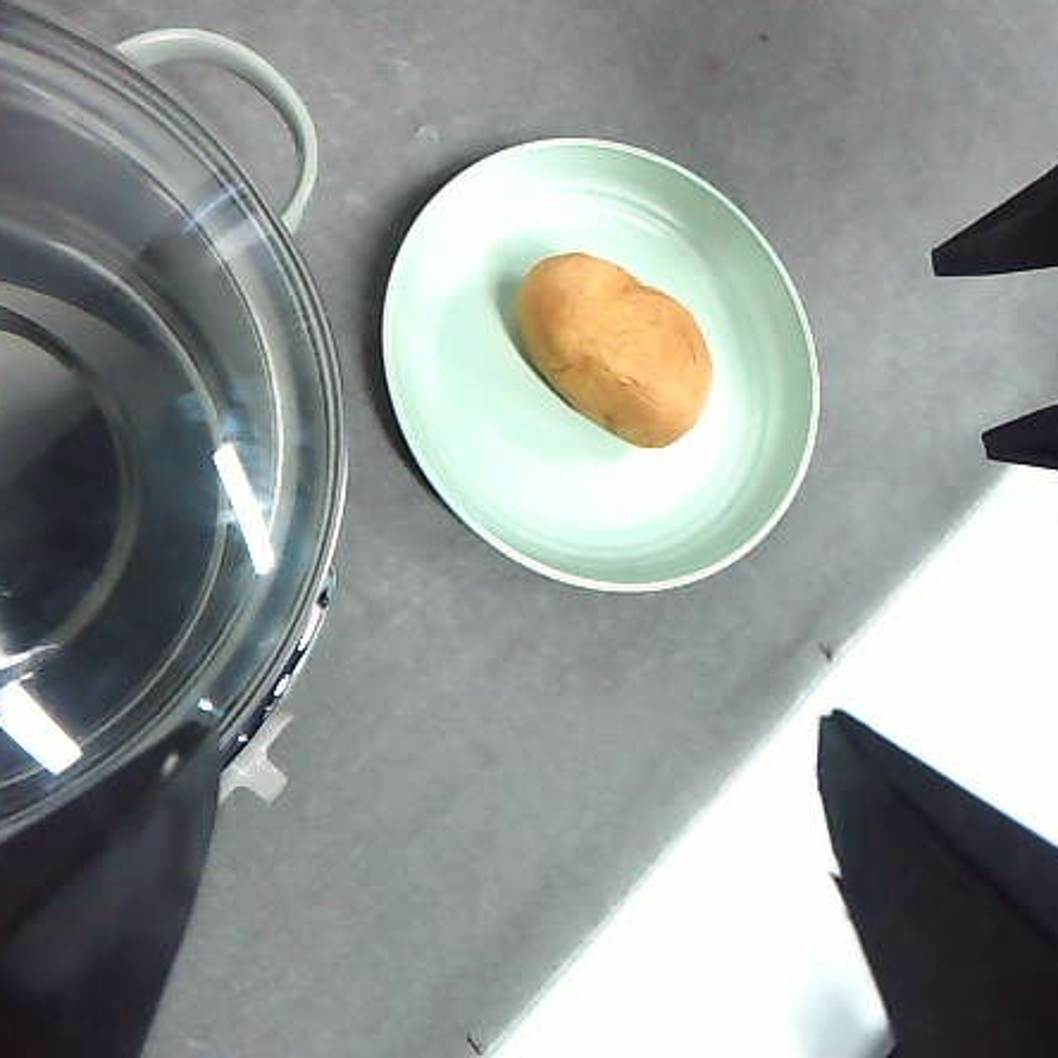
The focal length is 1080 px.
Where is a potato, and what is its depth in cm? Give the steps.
Position in the image: (618, 344)
Endpoints: (517, 290), (709, 405)
Size in the image = √((709 − 517)² + (405 − 290)²) = 224 px
True size ≈ 9.5 cm
Depth = focal length × true size / size in the image = 1080 × 9.5 / 224 = 45.8 cm
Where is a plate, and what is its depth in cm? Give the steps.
Position in the image: (482, 425)
Endpoints: (600, 141), (600, 589)
Size in the image = 589 − 141 = 448 px
True size ≈ 20.3 cm
Depth = focal length × true size / size in the image = 1080 × 20.3 / 448 = 48.9 cm
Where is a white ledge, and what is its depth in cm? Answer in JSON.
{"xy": [930, 727], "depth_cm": 50.5}
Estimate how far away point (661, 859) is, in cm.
44.9
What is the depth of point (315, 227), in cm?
46.2
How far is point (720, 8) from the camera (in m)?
0.563
